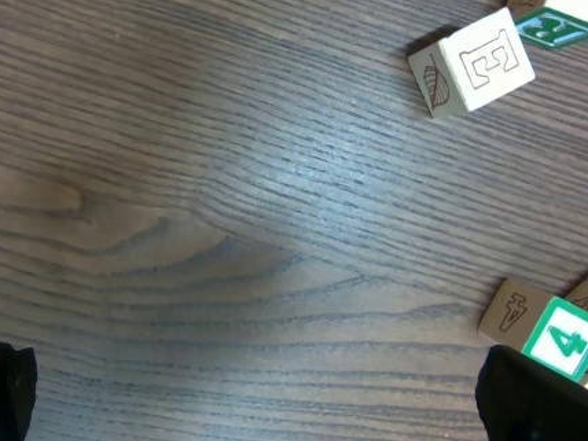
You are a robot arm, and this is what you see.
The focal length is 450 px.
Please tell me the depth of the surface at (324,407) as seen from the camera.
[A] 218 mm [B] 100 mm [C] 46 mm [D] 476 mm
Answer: [A] 218 mm
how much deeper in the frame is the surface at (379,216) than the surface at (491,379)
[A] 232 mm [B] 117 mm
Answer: [B] 117 mm
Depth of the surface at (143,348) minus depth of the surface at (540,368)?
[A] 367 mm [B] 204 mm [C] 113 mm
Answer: [C] 113 mm
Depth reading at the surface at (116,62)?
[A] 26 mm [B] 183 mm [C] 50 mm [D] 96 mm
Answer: [B] 183 mm
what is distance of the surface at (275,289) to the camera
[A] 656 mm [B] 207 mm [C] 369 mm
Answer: [B] 207 mm
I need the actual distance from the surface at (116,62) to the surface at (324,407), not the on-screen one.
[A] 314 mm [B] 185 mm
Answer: [B] 185 mm
